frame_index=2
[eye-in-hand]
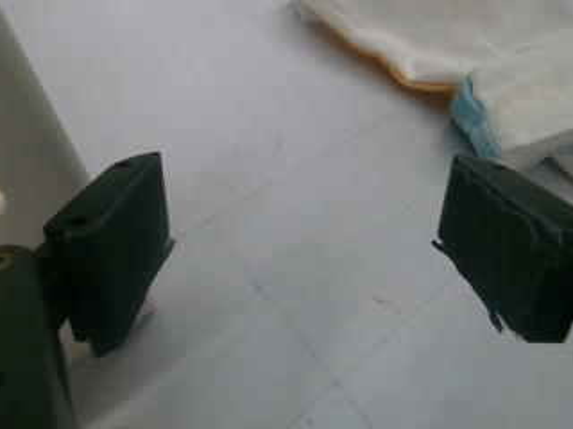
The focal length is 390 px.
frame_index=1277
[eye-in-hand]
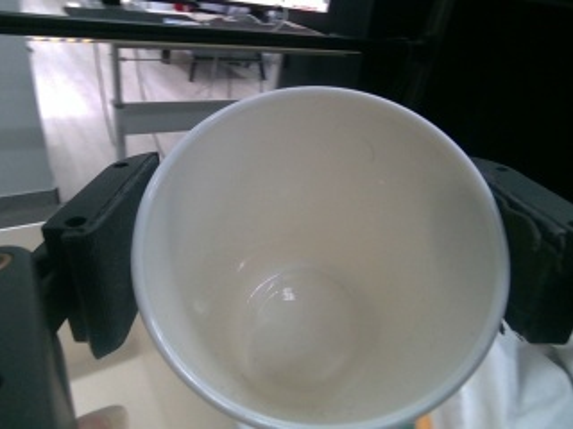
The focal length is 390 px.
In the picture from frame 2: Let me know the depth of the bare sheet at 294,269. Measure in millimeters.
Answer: The depth is 178 millimetres.
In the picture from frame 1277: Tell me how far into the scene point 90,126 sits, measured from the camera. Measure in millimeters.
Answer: I'd estimate 2207 millimetres.
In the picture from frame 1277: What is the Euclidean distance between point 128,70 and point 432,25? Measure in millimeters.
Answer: My estimate is 2830 millimetres.
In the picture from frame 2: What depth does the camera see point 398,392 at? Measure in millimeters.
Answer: I'd estimate 152 millimetres.
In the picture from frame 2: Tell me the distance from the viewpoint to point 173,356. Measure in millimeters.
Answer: Around 152 millimetres.
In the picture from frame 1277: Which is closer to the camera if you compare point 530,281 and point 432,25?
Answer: Point 530,281 is closest.
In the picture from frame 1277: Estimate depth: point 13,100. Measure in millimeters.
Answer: The depth is 1293 millimetres.
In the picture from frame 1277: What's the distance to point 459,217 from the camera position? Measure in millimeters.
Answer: It's about 95 millimetres away.
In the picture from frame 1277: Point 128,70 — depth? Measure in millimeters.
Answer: The depth is 3060 millimetres.
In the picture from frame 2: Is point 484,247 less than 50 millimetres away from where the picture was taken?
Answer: nope
